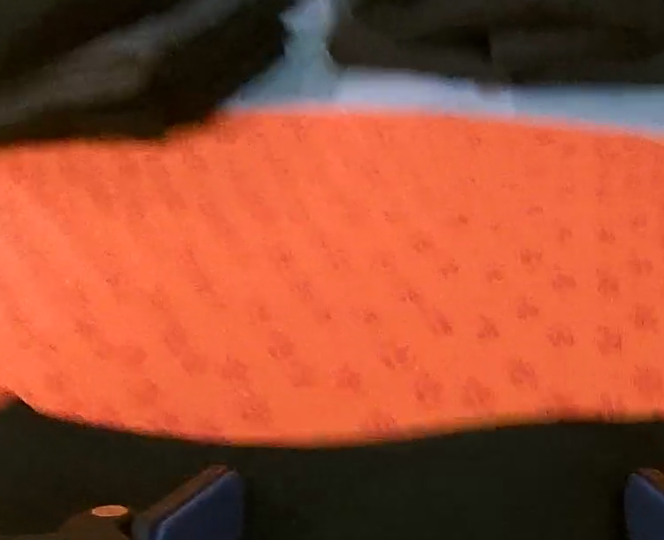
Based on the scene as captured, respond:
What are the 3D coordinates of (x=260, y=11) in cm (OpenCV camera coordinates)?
(-5.0, -16.7, 40.5)

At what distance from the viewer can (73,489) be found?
165 millimetres

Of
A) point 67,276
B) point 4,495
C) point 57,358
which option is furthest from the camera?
point 67,276

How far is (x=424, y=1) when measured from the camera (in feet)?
1.106

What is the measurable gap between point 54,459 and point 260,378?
8.9 cm

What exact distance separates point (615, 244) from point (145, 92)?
260 millimetres

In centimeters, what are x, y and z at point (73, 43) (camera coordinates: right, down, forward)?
(-15.7, -13.5, 35.8)

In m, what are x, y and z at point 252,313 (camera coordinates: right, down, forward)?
(-0.032, 0.017, 0.267)

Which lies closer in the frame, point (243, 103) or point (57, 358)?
point (57, 358)

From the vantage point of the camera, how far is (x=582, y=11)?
0.996 ft

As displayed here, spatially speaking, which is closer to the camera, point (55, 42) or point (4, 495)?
point (4, 495)

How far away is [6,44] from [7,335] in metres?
0.204

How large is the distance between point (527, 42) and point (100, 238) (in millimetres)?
244

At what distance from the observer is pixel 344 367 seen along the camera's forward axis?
0.239m

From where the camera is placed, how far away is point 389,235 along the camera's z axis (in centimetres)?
28.4

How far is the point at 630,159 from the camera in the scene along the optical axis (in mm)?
297

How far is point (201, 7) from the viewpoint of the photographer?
1.190 ft

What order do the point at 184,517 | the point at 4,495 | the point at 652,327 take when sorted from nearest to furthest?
the point at 184,517
the point at 4,495
the point at 652,327

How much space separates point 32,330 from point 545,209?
24.0 centimetres

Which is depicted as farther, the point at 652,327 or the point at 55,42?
the point at 55,42

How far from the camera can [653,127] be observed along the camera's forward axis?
1.033 feet

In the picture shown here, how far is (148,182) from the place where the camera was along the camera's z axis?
1.143 ft

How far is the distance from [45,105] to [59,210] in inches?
3.30
